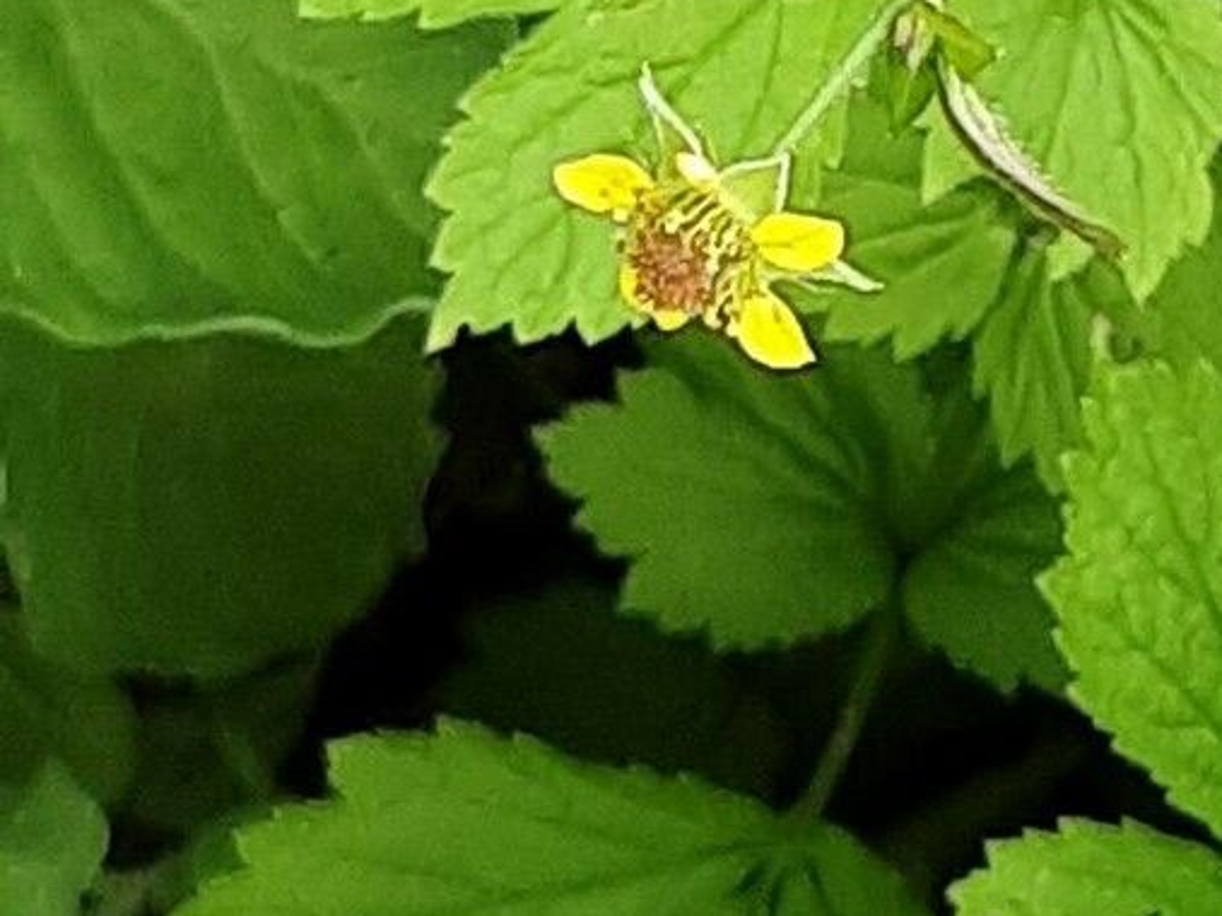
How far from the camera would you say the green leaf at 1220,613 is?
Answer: Roughly 29.4 cm.
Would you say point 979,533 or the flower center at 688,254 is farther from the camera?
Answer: Point 979,533.
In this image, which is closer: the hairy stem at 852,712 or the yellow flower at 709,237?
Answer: The yellow flower.
